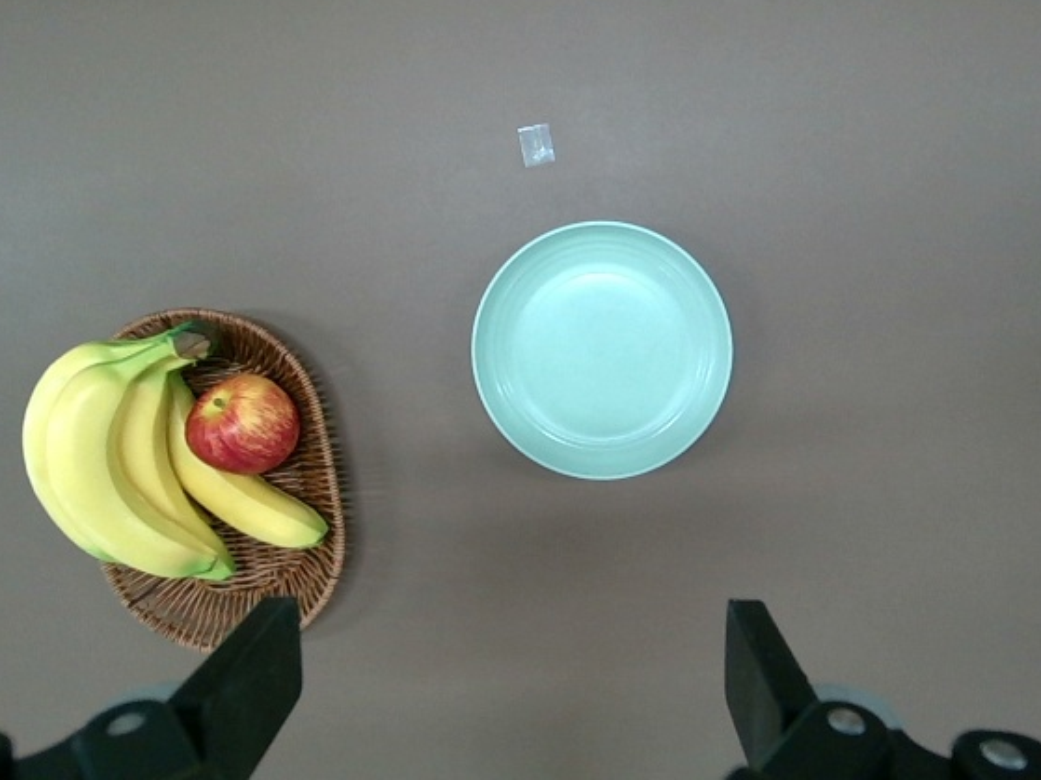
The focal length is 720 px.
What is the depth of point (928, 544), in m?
0.576
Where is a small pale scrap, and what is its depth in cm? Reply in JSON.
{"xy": [531, 136], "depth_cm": 56.1}
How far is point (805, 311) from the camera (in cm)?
56.3
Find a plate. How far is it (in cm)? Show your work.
Location: (602, 337)
Opposite edges: (472, 350), (730, 350)
Span in pixels = 730 - 472 = 258 px
Physical span ≈ 19.7 cm
Distance = focal length × physical span / span in pixels = 720 × 19.7 / 258 = 55.0 cm
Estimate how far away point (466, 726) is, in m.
0.611
